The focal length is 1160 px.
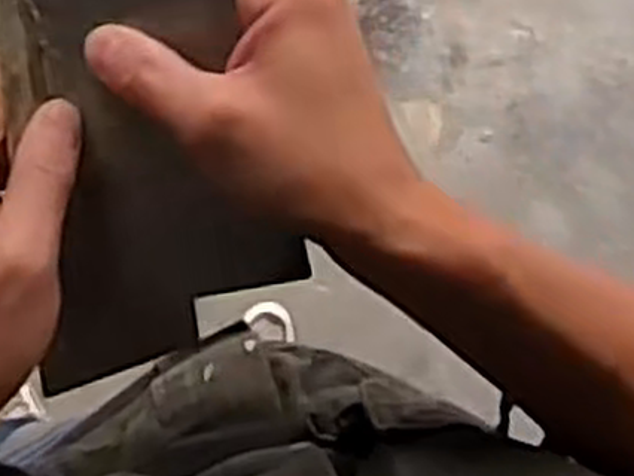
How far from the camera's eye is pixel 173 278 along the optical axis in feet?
1.431

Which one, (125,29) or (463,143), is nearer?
(125,29)

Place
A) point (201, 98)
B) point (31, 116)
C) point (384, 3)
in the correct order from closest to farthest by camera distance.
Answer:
1. point (201, 98)
2. point (31, 116)
3. point (384, 3)

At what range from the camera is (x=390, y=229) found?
366 millimetres

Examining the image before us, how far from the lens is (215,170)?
1.149 ft

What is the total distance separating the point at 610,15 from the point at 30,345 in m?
1.364

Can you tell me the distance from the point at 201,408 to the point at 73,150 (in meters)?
0.214

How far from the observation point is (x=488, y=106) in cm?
153.4

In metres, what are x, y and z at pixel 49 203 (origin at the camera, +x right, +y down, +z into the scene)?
(-0.085, -0.011, 0.365)

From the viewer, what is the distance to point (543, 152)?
5.156ft

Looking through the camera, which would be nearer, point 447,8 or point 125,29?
point 125,29

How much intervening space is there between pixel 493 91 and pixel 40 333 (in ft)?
4.031

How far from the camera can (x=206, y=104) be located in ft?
1.133

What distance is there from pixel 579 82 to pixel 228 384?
1130mm

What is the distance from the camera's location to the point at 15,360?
0.361 m

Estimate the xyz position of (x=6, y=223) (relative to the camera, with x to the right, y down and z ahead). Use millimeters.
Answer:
(-97, -4, 357)

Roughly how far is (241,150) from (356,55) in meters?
0.049

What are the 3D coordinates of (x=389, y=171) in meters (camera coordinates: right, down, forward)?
(0.023, -0.021, 0.366)

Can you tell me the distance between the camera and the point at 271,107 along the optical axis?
0.348 m

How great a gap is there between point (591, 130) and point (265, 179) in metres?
1.304

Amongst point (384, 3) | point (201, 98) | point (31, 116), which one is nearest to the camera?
point (201, 98)

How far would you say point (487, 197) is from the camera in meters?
1.561

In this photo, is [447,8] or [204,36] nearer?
[204,36]
